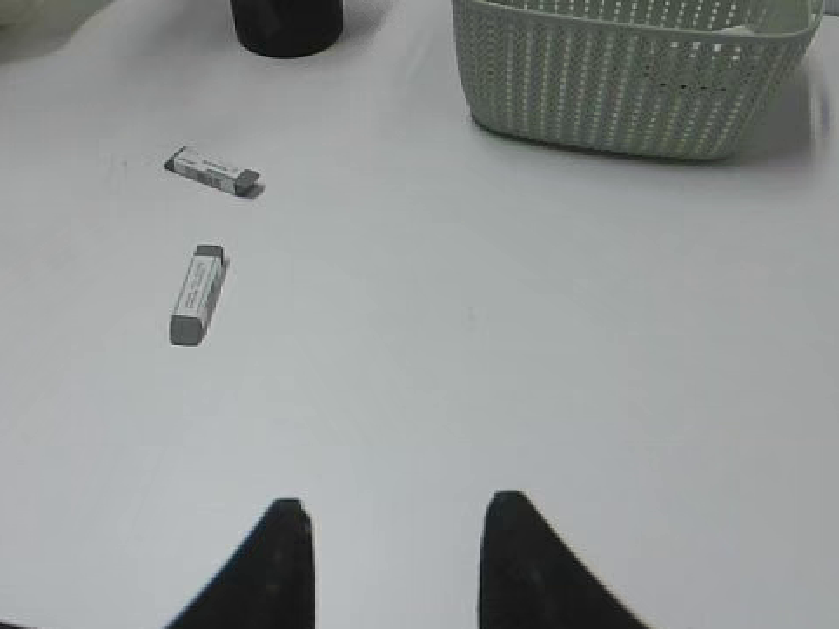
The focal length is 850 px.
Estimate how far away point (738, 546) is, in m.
0.357
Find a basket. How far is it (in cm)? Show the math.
Position in the image: (632, 79)
Edges: (462, 80), (785, 80)
Size in pixels = 785 - 462 = 323 px
Real size ≈ 17.8 cm
Depth = focal length × real size / size in pixels = 850 × 17.8 / 323 = 46.8 cm
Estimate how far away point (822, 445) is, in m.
0.386
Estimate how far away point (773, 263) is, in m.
0.457
